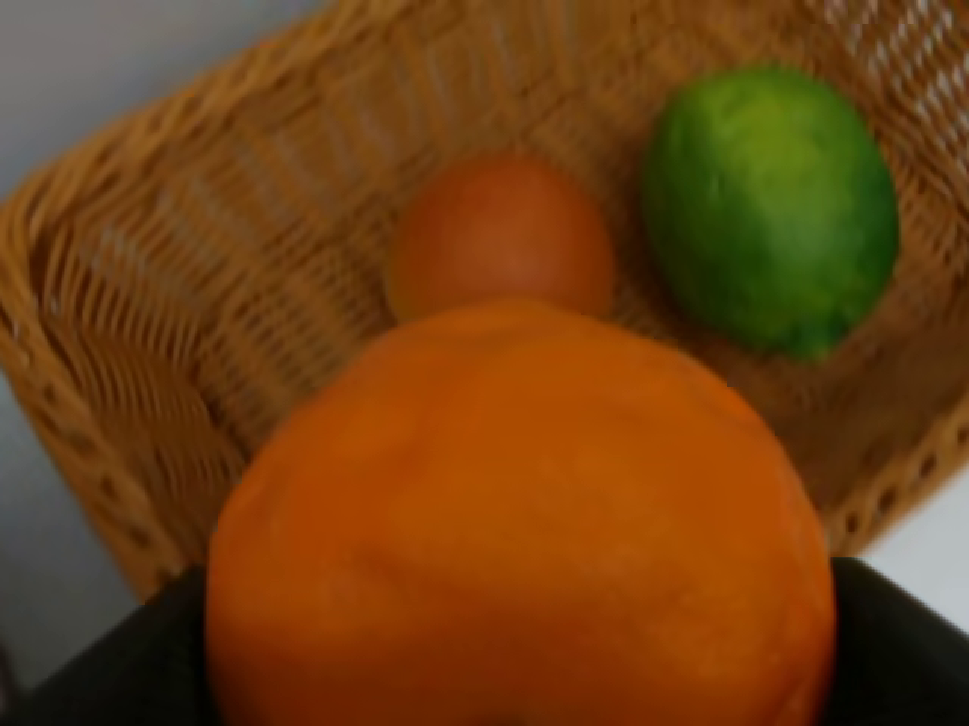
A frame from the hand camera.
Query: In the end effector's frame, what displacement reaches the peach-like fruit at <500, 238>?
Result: left 0.0 centimeters, up 1.6 centimeters and forward 12.6 centimeters
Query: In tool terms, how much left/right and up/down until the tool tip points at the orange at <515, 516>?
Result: left 0.1 centimeters and up 2.9 centimeters
